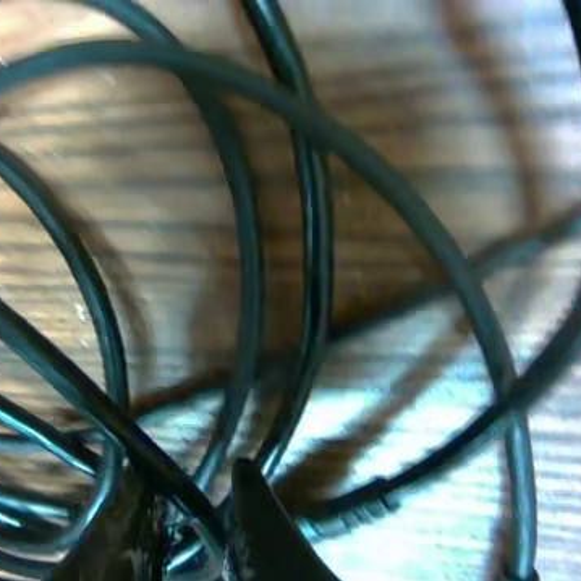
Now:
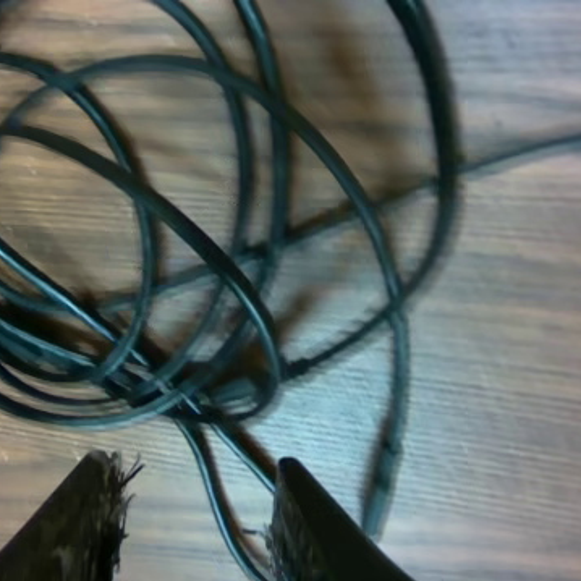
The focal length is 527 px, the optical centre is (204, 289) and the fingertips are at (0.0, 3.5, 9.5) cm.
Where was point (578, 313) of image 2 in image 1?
out of view
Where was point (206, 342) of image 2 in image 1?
[217, 476]
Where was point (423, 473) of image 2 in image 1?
out of view
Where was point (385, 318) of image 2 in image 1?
[490, 429]
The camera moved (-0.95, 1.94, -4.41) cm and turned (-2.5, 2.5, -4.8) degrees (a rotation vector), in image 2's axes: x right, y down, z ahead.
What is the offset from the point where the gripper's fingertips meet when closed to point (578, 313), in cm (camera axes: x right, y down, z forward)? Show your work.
Same point in image 1: out of view, so can't triangulate
Estimated depth ~ 13.6 cm
Right of the camera = (x - centre x) * depth / focal length = (578 - 204) * 13.6 / 527 = 9.7 cm
Down from the camera = (y - centre y) * depth / focal length = (313 - 289) * 13.6 / 527 = 0.6 cm
Offset = (right, down, depth) - fingertips = (9.7, 0.6, 13.6) - (0.0, 3.5, 9.5) = (9.7, -2.9, 4.1) cm
Between the fingers? no
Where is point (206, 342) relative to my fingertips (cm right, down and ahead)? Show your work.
Same point in image 1: (217, 476)
Lens distortion: small
Without the rotation = (217, 476) rotated by (2.5, -2.5, 4.8) degrees = (179, 450)
Disparity in y = 450 - 342 = 108 px
Pixels from centre = 450 - 289 = 161 px
Depth = (focal length * move down - pixels from centre * move ahead) / disparity = (527 * 1.94 - 161 * (-4.41)) / 108 = (1022.38 - (-710.01)) / 108 = 1732.39 / 108 = 16.0 cm
Right of the camera = (x - centre x) * depth / focal length = (206 - 204) * 16.0 / 527 = 0.1 cm
Down from the camera = (y - centre y) * depth / focal length = (342 - 289) * 16.0 / 527 = 1.6 cm
Offset = (right, down, depth) - fingertips = (0.1, 1.6, 16.0) - (0.0, 3.5, 9.5) = (0.1, -1.9, 6.5) cm
Between the fingers? no
